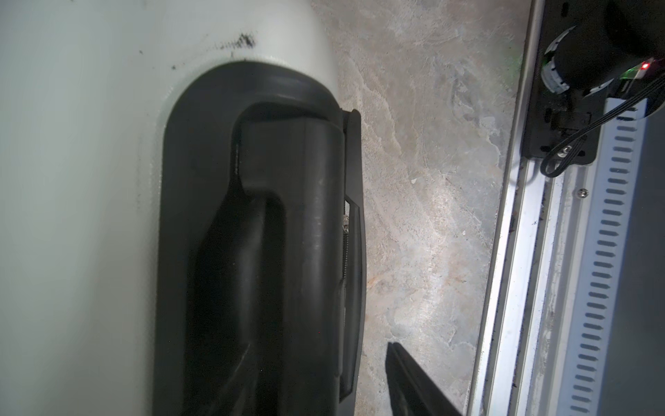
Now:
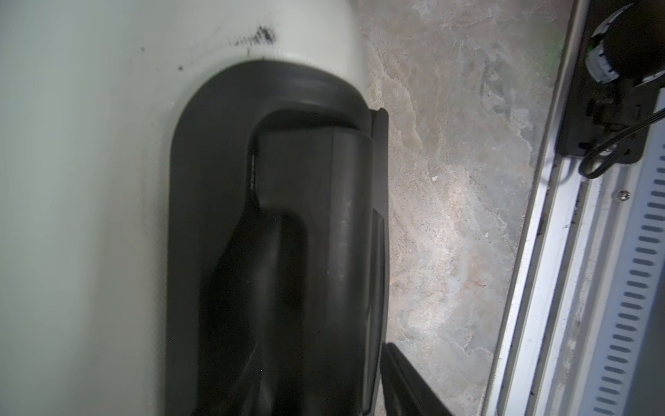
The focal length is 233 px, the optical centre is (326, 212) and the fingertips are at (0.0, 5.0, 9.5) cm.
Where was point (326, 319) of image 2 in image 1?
[302, 283]
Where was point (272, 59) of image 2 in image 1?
[252, 60]
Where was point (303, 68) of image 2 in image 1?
[280, 68]
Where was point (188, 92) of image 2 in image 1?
[180, 88]
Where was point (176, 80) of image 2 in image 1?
[170, 77]
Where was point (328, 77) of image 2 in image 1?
[301, 77]
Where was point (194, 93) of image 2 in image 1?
[185, 88]
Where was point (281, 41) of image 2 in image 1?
[260, 45]
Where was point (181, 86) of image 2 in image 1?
[174, 82]
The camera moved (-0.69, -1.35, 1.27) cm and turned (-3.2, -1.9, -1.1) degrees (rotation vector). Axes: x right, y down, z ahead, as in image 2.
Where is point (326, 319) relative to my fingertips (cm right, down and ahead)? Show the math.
In image 1: (302, 283)
Lens distortion: small
Corrected for the turn = (302, 283) rotated by (3.2, 1.9, 1.1) degrees = (309, 268)
Disparity in y = 268 - 319 = -51 px
Pixels from centre = 268 - 212 = 56 px
Depth = (focal length × move down - pixels from centre × move ahead) / disparity = (233 × (-1.35) - 56 × 1.27) / (-51) = (-314.55 - 71.12) / (-51) = -385.67 / (-51) = 7.6 cm
Right of the camera ≈ 0.0 cm
Down from the camera ≈ 3.3 cm
From the fingertips = (right, down, depth) - fingertips = (0.0, 3.3, 7.6) - (0.0, 5.0, 9.5) = (0.0, -1.7, -1.9) cm
Between the fingers? no
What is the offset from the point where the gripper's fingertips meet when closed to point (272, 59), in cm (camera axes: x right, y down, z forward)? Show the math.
In image 1: (252, 60)
Lens distortion: small, but non-square pixels can throw off triangulation
Depth by eye ≈ 8.4 cm
Right of the camera ≈ -2.0 cm
Down from the camera ≈ -5.2 cm
From the fingertips = (right, down, depth) - fingertips = (-2.0, -5.2, 8.4) - (0.0, 5.0, 9.5) = (-2.0, -10.2, -1.1) cm
Between the fingers? no
